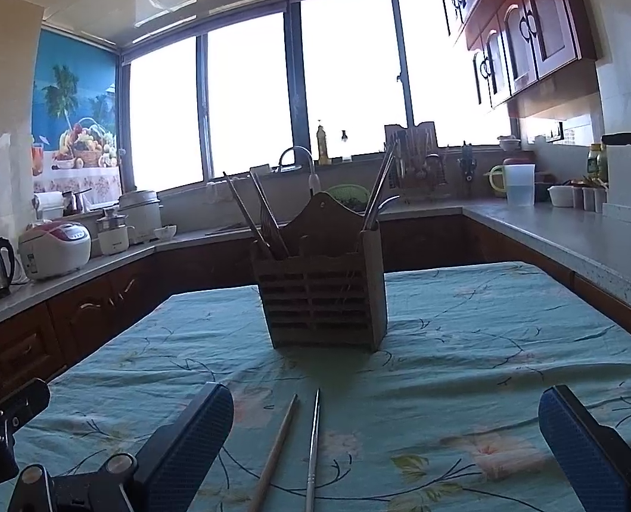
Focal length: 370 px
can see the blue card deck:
no
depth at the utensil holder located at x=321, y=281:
41.5 centimetres
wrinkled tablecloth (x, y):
x=496, y=365
